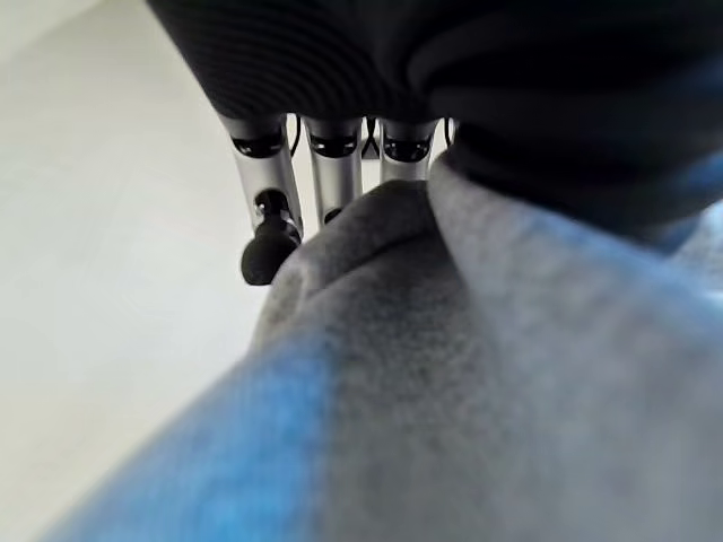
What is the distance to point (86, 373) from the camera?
0.443 metres

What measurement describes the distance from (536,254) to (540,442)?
0.032 meters

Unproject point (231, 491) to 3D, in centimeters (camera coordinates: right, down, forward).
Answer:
(-2.5, 3.6, 6.4)

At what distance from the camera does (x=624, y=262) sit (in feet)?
0.193

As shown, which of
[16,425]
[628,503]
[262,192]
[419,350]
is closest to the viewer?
[628,503]

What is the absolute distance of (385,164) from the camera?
0.476 ft

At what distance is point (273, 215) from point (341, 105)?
0.069m

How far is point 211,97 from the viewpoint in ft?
0.285

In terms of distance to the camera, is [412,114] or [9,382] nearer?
[412,114]

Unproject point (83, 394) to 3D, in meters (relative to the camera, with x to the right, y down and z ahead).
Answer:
(-0.351, 0.127, 0.435)

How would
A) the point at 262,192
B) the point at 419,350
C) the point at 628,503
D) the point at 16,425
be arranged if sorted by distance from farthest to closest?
the point at 16,425 → the point at 262,192 → the point at 419,350 → the point at 628,503

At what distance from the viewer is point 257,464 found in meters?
0.066

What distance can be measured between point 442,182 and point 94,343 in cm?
53.0

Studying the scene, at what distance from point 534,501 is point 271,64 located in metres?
0.092

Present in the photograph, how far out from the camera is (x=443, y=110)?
6.4 cm

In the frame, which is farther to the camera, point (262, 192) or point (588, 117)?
point (262, 192)

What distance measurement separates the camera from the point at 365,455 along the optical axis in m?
0.065

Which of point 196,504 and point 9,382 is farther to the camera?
point 9,382

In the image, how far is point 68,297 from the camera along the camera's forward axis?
460 millimetres

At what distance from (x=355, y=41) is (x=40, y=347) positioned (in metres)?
0.559

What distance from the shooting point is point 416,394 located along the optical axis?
6.9 centimetres

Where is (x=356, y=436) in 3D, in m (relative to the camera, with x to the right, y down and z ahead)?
(-0.002, 0.027, 0.066)

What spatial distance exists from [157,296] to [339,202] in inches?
17.15
